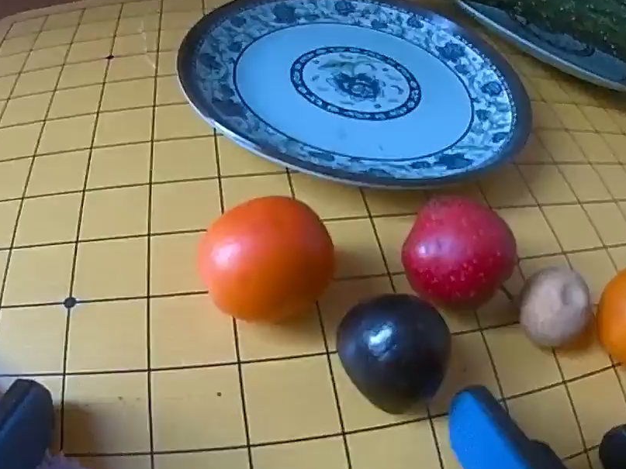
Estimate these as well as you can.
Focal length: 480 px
**Question:** Which way does the dark plum slide in the picture if it's pulled toward the large orange-red fruit near (267,258), left or right?
**Answer:** left

**Question:** Does a tool sliding straight from the dark plum to the large orange-red fruit near (267,258) move toward the image's left edge?
**Answer:** yes

**Question:** If your eyes travel down the frame, which of the large orange-red fruit near (267,258) or the dark plum is the final one they meet?
**Answer:** the dark plum

